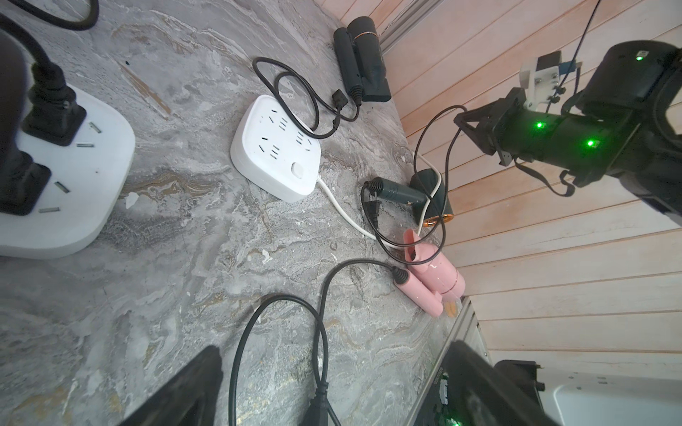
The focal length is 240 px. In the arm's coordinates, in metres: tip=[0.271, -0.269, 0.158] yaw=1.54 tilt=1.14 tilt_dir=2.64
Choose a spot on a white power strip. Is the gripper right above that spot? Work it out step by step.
White power strip: pixel (275, 156)
Spot straight below the gripper: (205, 352)
Error right in the picture ≈ 0.017 m
Error up in the picture ≈ 0.170 m
Picture right, in the arm's axes = (cos(yaw), sin(yaw)) = (cos(1.54), sin(1.54)) = (0.031, 1.000)
Picture up, in the arm's axes = (-sin(yaw), cos(yaw)) = (-1.000, 0.031)
Move = error right × picture right + error up × picture up = 0.017 × (0.031, 1.000) + 0.170 × (-1.000, 0.031) = (-0.169, 0.022) m
Target = tip + move = (0.271, -0.269) + (-0.169, 0.022) = (0.102, -0.247) m
Length of the move = √((-0.169)² + 0.022²) = 0.170 m
Lined up (within 0.02 m)? 0.170 ≥ 0.02, so no
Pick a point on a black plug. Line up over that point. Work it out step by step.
Black plug: pixel (320, 403)
Spot straight below the gripper: (205, 352)
Error right in the picture ≈ 0.106 m
Error up in the picture ≈ -0.040 m
Picture right, in the arm's axes = (cos(yaw), sin(yaw)) = (cos(1.54), sin(1.54)) = (0.031, 1.000)
Picture up, in the arm's axes = (-sin(yaw), cos(yaw)) = (-1.000, 0.031)
Move = error right × picture right + error up × picture up = 0.106 × (0.031, 1.000) + (-0.040) × (-1.000, 0.031) = (0.043, 0.105) m
Target = tip + move = (0.271, -0.269) + (0.043, 0.105) = (0.314, -0.164) m
Length of the move = √(0.043² + 0.105²) = 0.113 m
Lined up before the move (within 0.02 m)? 0.113 ≥ 0.02, so no
